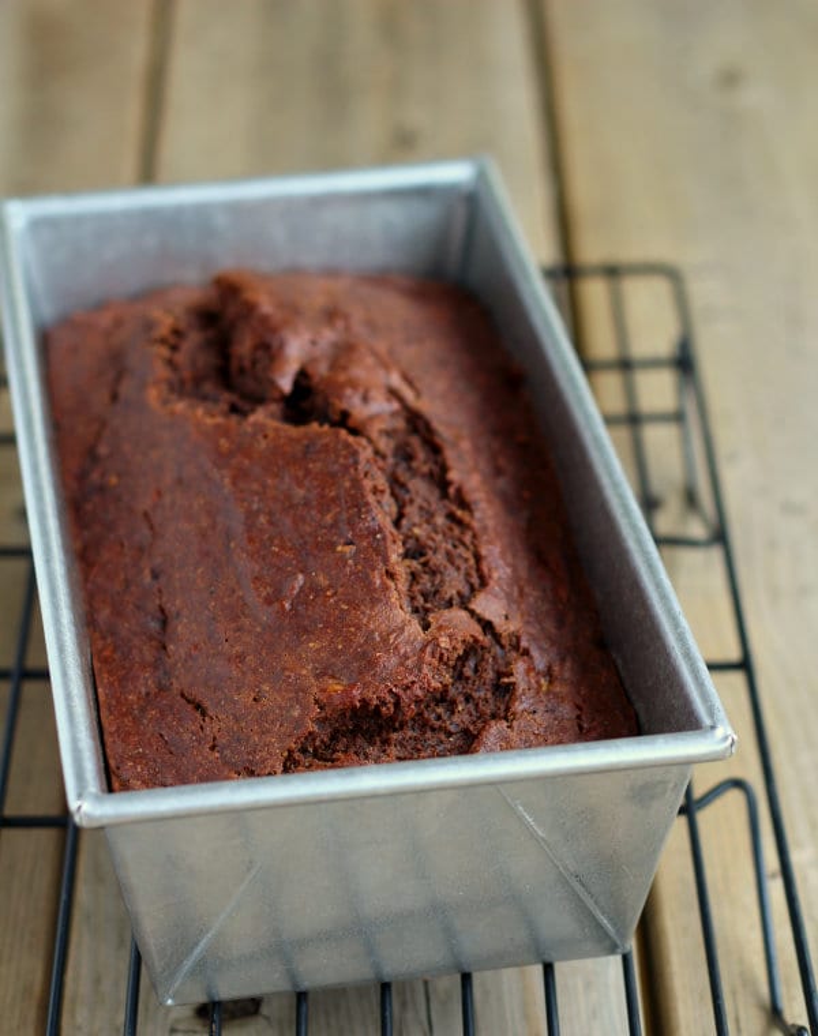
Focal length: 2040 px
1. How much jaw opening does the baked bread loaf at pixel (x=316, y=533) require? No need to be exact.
about 12 cm
